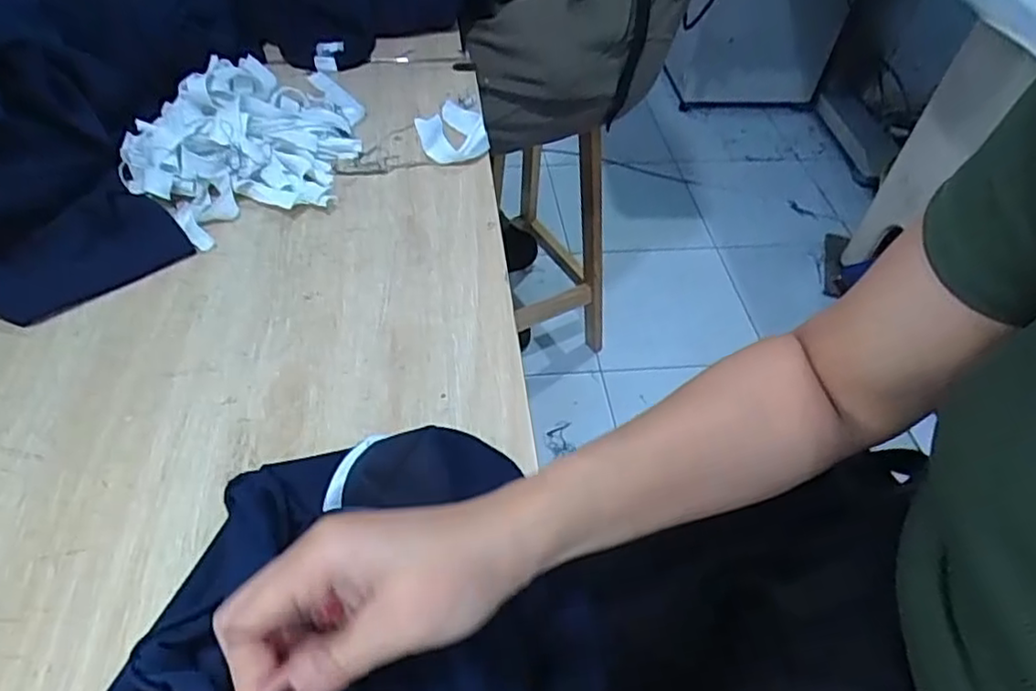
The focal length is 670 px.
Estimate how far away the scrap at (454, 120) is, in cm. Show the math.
Edges: (420, 143), (483, 122)
True size ~ 6.8 cm
Size in pixels = sqrt((483 - 420)**2 + (143 - 122)**2) = 66 px
Depth = focal length * true size / size in pixels = 670 * 6.8 / 66 = 69.0 cm
